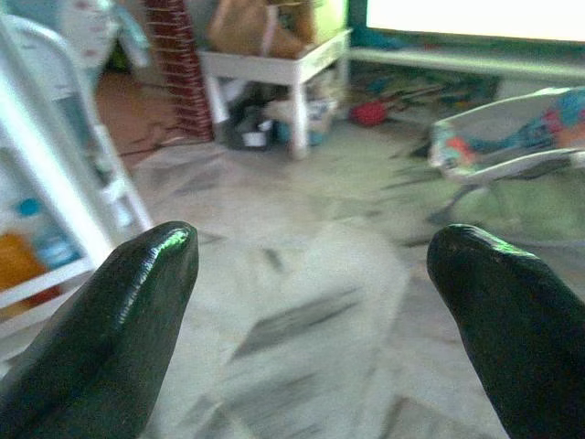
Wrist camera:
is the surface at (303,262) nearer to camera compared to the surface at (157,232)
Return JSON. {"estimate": false}
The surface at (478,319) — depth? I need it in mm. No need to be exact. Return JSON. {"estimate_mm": 82}
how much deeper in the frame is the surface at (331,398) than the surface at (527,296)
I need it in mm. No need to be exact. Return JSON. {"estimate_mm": 745}
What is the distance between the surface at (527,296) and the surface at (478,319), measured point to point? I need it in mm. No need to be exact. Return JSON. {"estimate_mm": 18}
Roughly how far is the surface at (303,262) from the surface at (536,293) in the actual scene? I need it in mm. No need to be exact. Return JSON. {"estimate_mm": 1032}
